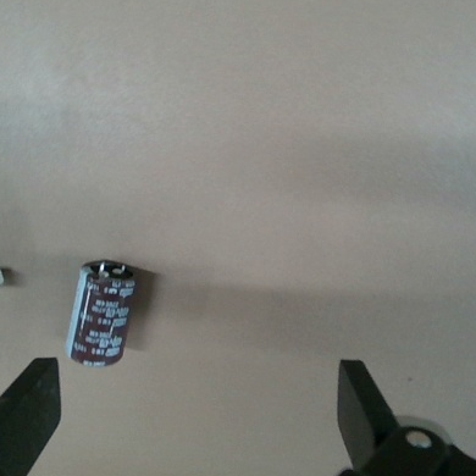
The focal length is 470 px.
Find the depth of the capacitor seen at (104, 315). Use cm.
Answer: 22.8cm
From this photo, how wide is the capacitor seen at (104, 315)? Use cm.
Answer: 2.7cm
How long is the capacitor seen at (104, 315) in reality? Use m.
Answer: 0.052m
